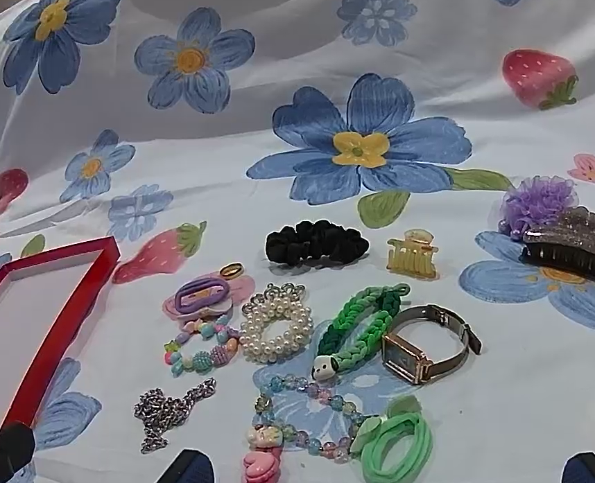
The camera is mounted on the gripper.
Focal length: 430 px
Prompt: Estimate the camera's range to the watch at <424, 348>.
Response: About 26.2 cm.

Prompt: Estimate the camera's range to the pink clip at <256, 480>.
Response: About 18.9 cm.

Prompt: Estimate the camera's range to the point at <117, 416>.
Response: About 26.4 cm.

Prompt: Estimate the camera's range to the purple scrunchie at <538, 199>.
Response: About 35.6 cm.

